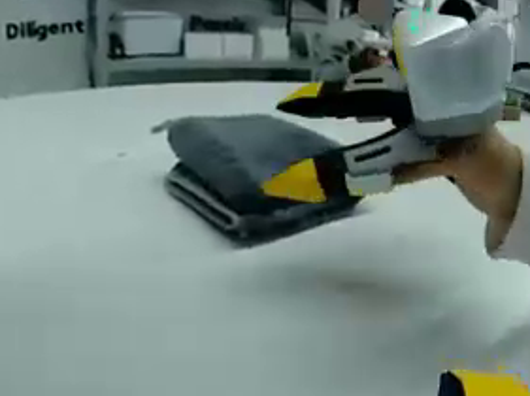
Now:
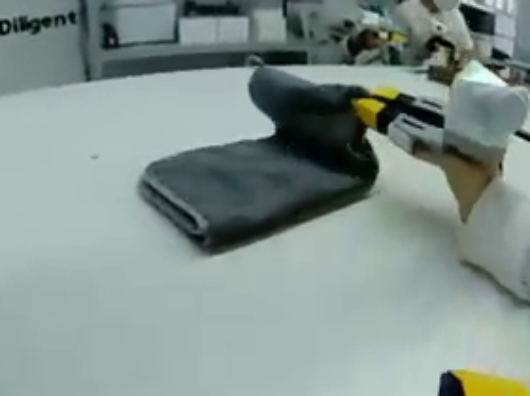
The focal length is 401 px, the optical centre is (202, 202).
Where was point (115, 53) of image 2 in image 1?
[122, 64]
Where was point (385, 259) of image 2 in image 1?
[404, 256]
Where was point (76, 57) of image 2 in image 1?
[81, 65]
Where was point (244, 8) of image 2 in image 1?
[249, 25]
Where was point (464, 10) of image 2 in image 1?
hidden
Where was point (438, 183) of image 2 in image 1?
[446, 194]
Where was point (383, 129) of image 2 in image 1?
moved
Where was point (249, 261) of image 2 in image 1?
[281, 253]
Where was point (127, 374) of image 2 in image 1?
[175, 351]
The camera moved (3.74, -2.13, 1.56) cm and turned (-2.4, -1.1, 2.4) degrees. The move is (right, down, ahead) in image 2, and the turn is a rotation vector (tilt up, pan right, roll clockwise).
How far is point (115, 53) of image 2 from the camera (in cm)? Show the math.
Match in image 1: (122, 64)
Lens distortion: too large to triangulate
Estimated depth ≈ 212.1 cm
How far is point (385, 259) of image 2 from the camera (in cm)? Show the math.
Match in image 1: (404, 256)
Lens distortion: too large to triangulate
Estimated depth ≈ 31.8 cm
